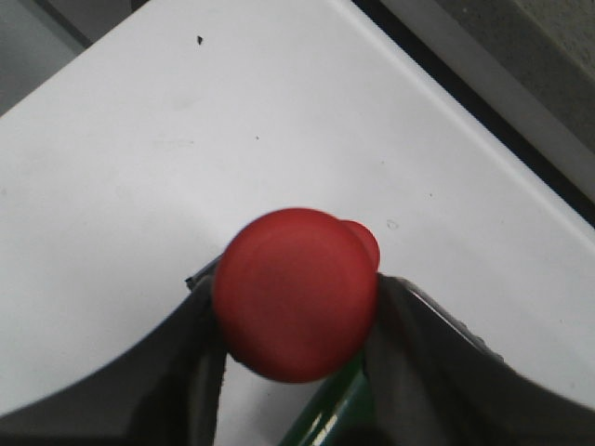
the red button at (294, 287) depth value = 10.2 cm
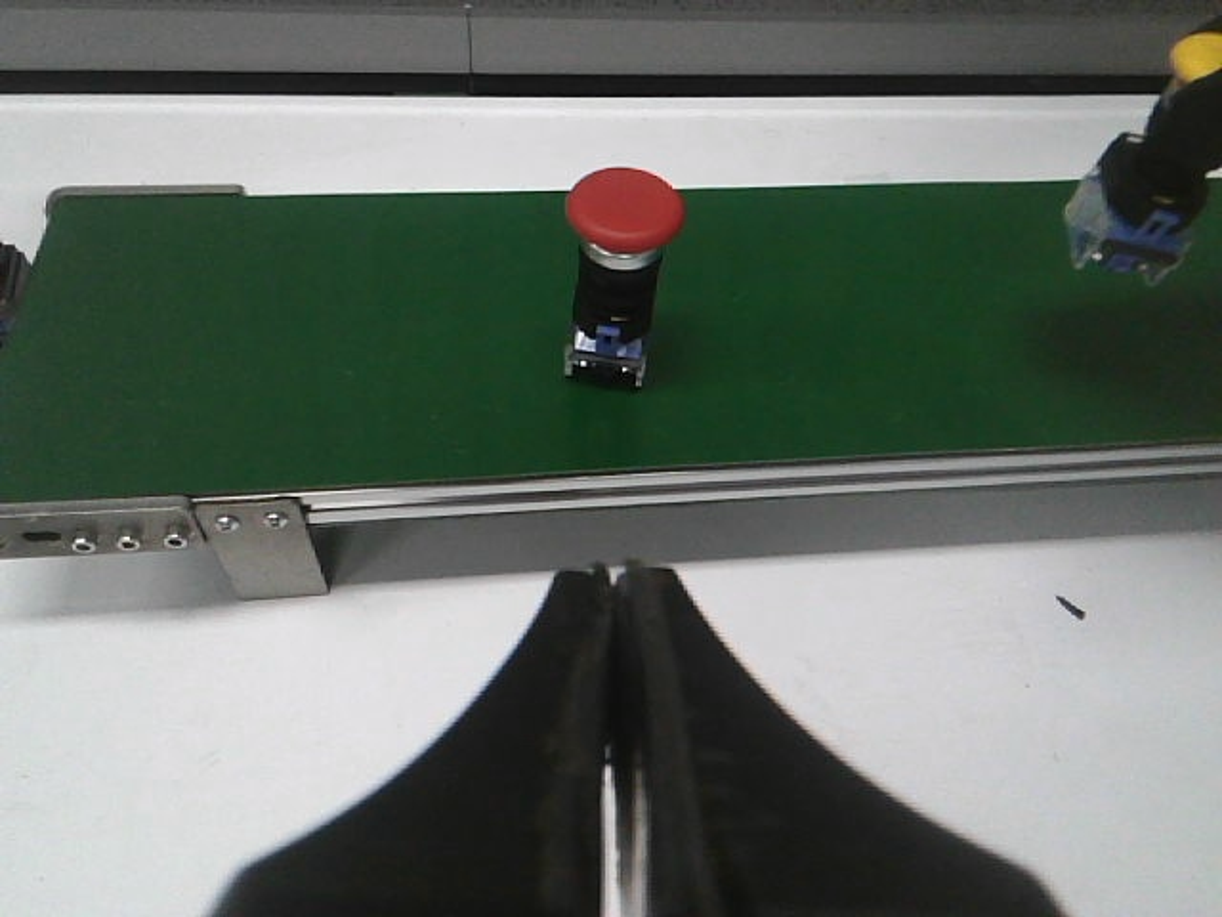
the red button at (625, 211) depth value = 29.1 cm
